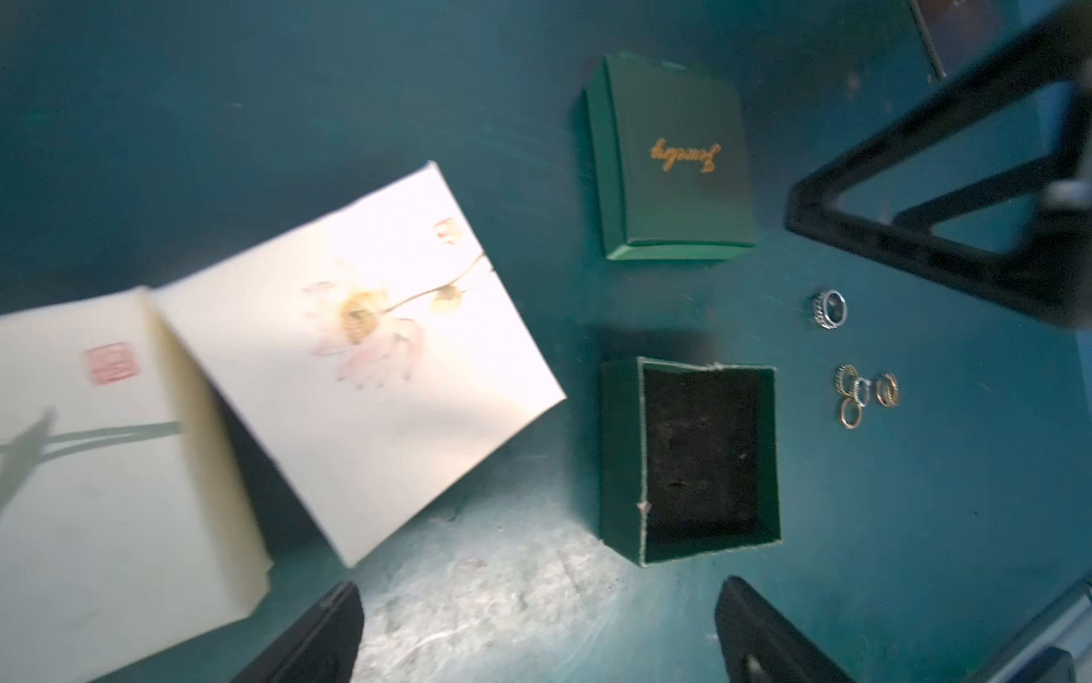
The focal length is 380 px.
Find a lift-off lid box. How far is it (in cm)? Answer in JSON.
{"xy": [621, 461], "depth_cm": 16.8}
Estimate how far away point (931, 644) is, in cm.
26.4
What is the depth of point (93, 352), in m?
0.095
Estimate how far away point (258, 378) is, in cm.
10.8
